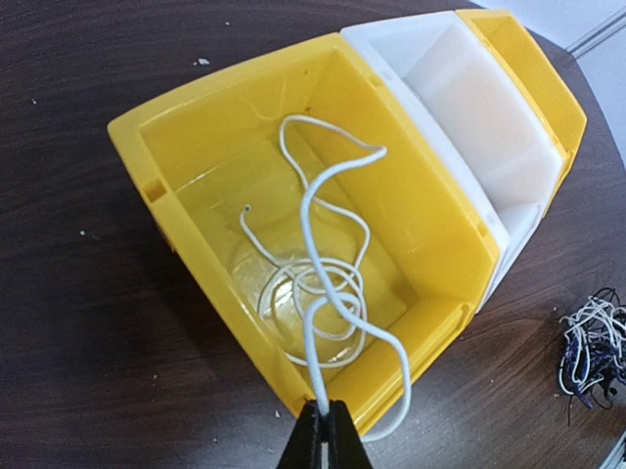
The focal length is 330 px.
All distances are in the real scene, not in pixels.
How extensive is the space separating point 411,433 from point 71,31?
15.48 inches

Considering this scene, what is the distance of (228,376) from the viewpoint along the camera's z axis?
0.167 metres

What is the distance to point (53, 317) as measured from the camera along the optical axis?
0.456 ft

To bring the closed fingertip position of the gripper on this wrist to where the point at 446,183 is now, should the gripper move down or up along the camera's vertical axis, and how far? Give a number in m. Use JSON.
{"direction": "up", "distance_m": 0.082}

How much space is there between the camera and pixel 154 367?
0.507ft

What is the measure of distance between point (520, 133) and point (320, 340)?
0.204m

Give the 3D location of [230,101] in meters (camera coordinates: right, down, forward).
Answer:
(-0.039, -0.062, 0.129)

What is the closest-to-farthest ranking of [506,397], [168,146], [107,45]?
[168,146], [107,45], [506,397]

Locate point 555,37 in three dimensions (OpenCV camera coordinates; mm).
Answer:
(499, -442, 484)

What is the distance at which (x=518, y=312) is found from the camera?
25.2 centimetres

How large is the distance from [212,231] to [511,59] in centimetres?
32.8

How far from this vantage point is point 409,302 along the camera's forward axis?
0.694 ft

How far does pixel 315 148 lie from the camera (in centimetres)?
20.8

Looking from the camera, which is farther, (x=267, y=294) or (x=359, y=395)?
(x=267, y=294)

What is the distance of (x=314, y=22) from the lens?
0.243 metres

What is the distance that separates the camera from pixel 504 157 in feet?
0.749

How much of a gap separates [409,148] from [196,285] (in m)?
0.132

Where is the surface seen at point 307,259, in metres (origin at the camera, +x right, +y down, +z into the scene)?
(-0.008, 0.009, 0.193)

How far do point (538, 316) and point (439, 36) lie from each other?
0.259m

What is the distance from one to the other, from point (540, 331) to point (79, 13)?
497mm

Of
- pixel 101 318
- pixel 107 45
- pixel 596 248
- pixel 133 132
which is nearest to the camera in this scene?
pixel 133 132

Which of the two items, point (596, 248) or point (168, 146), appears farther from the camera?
point (596, 248)

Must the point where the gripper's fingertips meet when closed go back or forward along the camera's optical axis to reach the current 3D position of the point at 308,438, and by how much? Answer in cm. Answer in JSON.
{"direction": "back", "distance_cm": 2.3}

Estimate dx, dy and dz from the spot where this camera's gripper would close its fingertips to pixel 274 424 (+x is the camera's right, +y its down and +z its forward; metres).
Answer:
(-0.028, 0.051, 0.076)

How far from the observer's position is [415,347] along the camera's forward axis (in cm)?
16.3

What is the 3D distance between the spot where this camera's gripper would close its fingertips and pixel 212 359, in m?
0.096
